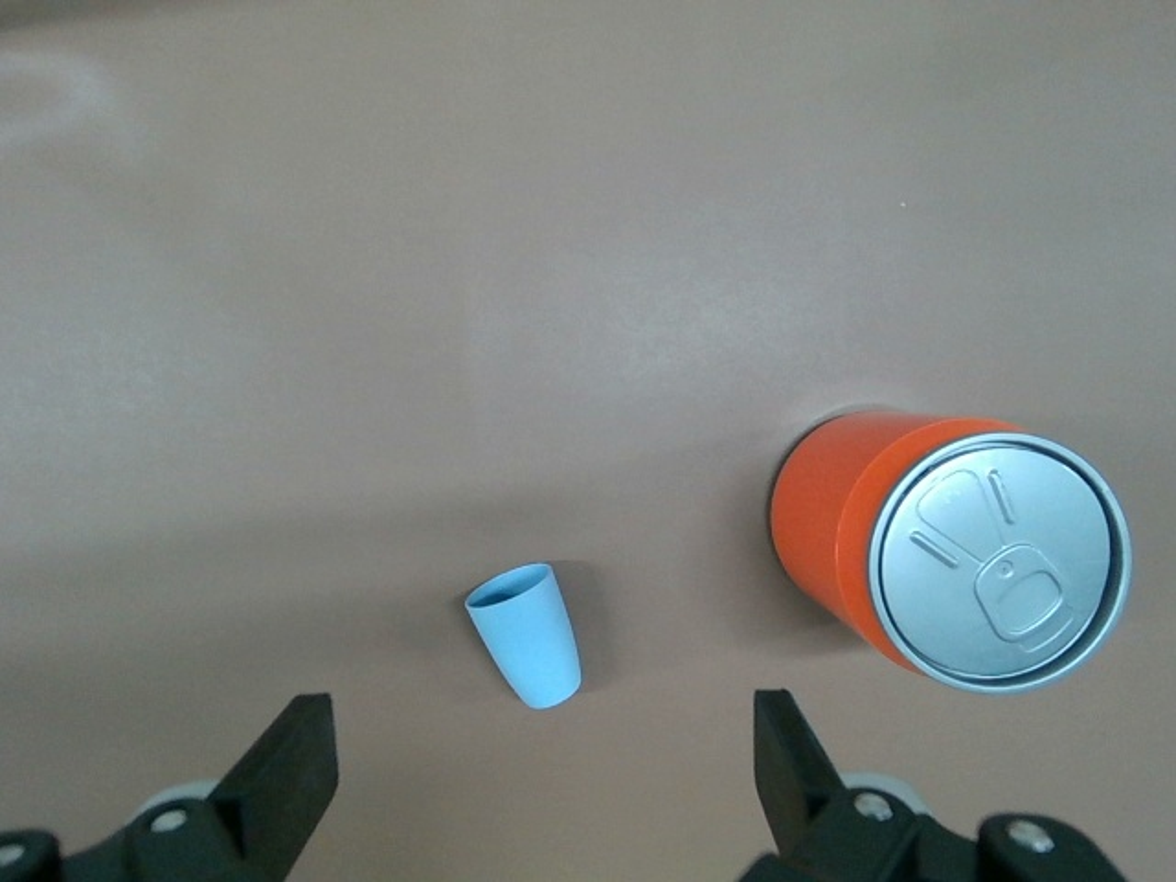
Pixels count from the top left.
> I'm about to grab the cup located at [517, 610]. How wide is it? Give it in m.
~0.072 m
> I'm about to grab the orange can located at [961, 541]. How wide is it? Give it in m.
~0.168 m
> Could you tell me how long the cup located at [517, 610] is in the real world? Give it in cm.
~12.1 cm
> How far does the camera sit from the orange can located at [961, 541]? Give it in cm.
~44.3 cm
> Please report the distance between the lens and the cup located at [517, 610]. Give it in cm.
~58.2 cm
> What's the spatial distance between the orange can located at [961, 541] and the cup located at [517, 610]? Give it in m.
~0.333 m
